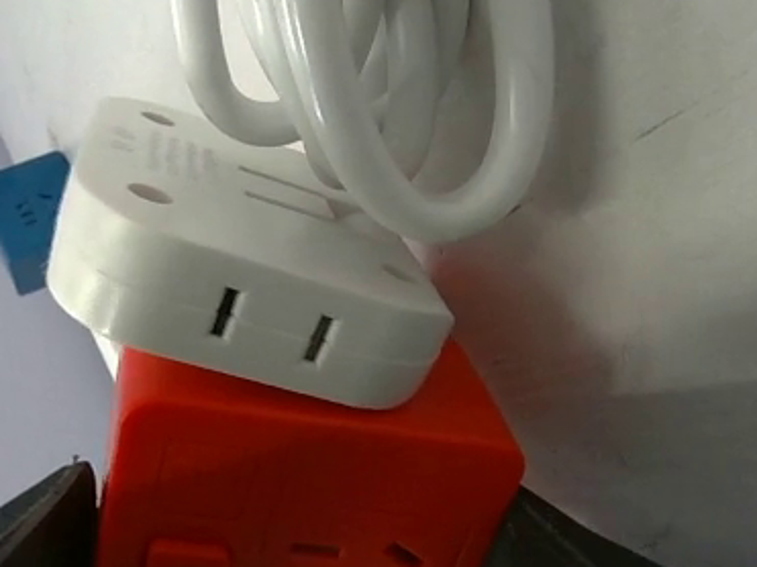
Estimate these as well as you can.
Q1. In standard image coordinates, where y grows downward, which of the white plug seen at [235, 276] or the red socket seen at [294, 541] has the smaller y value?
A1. the white plug

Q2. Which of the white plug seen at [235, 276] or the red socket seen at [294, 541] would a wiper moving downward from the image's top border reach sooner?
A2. the white plug

